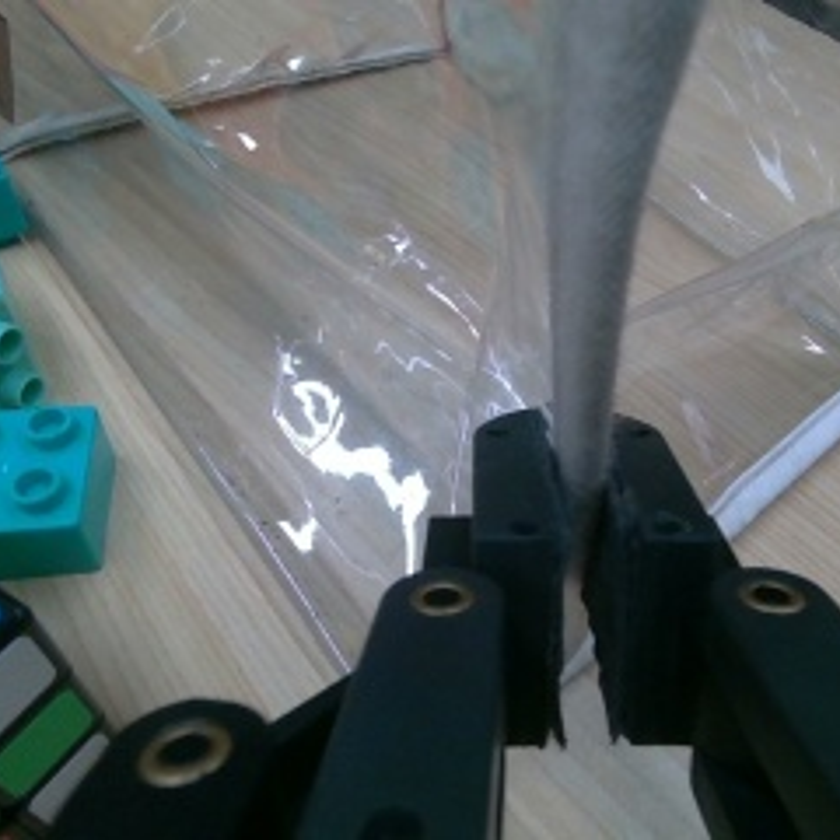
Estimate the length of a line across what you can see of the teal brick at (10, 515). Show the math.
Actual size ≈ 3.5 cm
Endpoints: (10, 411), (10, 575)
Size in pixels = 575 - 411 = 164 px
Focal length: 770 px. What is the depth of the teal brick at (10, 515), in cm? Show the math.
Distance = focal length * actual size / size in pixels = 770 * 3.5 / 164 = 16.4 cm
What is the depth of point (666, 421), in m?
0.22
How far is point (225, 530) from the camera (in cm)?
17.5
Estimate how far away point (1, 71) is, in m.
0.21
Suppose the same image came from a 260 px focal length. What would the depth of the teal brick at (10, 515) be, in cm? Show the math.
Distance = focal length * actual size / size in pixels = 260 * 3.5 / 164 = 5.5 cm
